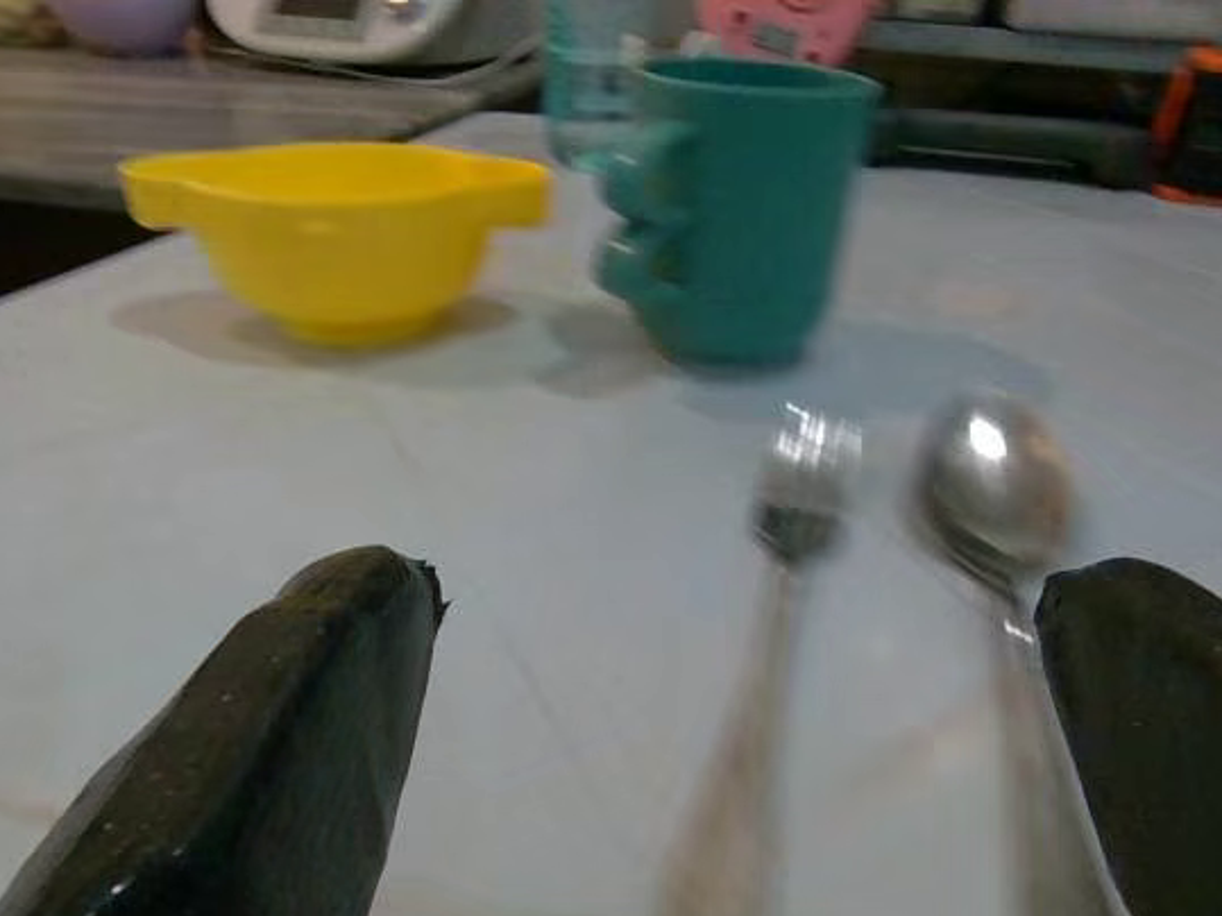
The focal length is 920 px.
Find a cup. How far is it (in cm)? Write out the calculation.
Pixel: (726, 182)
Edges: (604, 178), (839, 236)
Size in pixels = √((839 − 604)² + (236 − 178)²) = 242 px
Physical size ≈ 8.1 cm
Depth = focal length × physical size ÷ size in pixels = 920 × 8.1 ÷ 242 = 30.8 cm
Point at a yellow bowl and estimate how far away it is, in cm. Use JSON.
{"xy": [350, 239], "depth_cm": 29.7}
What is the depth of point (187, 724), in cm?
6.4
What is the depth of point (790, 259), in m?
0.303
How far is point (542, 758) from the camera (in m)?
0.168
